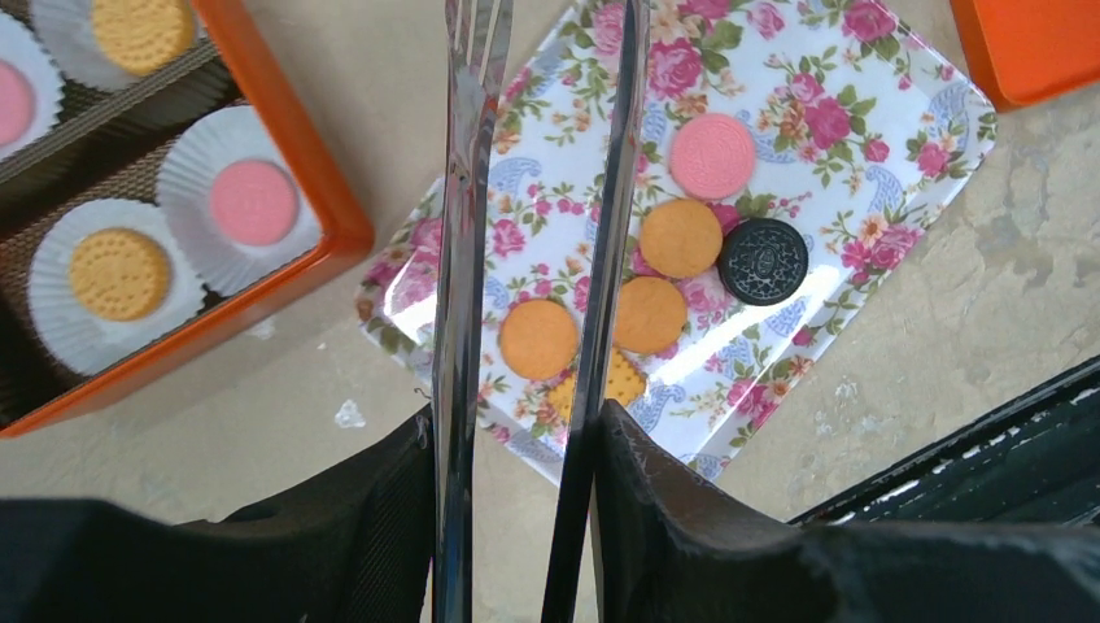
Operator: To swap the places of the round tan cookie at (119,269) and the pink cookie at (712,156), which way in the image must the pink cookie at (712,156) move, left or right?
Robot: left
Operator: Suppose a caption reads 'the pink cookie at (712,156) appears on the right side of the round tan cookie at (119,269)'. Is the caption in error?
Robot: no
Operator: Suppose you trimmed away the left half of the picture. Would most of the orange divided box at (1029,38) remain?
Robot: yes
